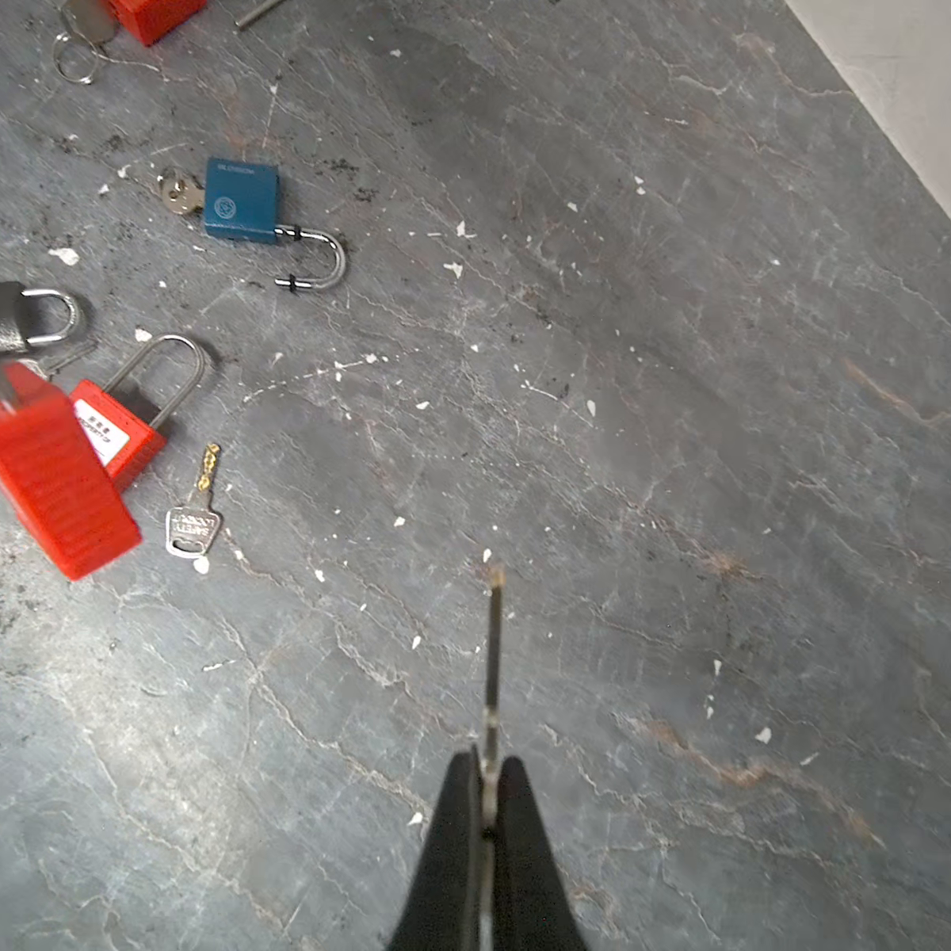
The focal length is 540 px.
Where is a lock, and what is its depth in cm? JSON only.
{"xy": [4, 302], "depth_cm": 24.7}
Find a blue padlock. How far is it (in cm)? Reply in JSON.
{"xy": [242, 189], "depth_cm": 27.9}
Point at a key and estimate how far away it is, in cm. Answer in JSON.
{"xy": [194, 523], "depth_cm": 26.0}
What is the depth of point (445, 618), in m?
0.284
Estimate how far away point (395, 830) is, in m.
0.263
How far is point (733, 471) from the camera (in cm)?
34.0
